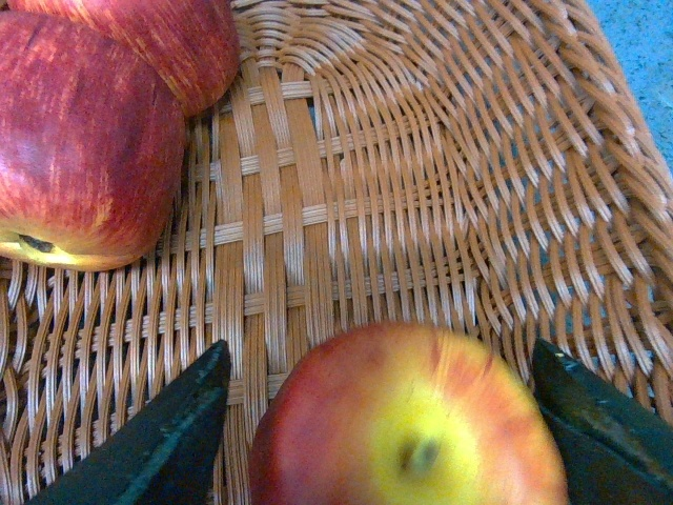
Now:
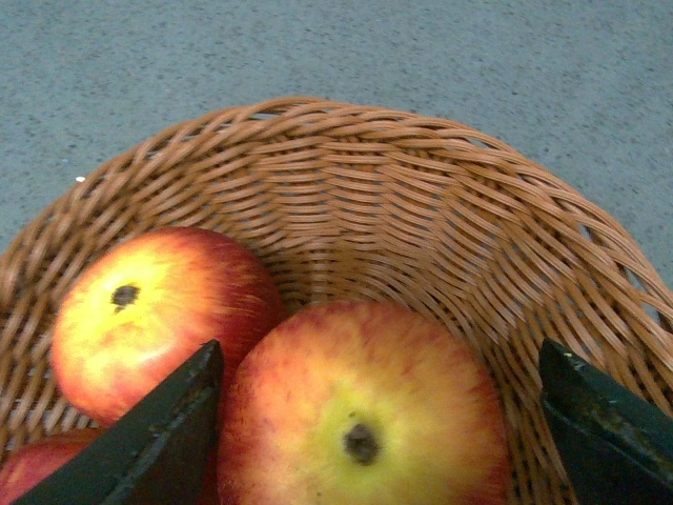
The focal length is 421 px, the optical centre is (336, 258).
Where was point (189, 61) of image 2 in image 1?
out of view
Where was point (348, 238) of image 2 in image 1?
out of view
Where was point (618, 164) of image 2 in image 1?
out of view
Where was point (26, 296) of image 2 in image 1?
out of view
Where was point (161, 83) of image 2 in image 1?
out of view
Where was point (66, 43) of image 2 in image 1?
out of view
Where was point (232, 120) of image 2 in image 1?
out of view
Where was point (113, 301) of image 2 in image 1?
out of view
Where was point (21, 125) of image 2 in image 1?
out of view
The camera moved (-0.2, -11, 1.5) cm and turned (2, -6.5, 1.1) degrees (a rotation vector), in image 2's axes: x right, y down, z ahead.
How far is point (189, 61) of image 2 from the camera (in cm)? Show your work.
Match in image 1: out of view, so can't triangulate
Depth ≈ 26.6 cm
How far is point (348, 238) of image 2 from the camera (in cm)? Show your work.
Match in image 1: out of view, so can't triangulate
Depth ≈ 19.1 cm
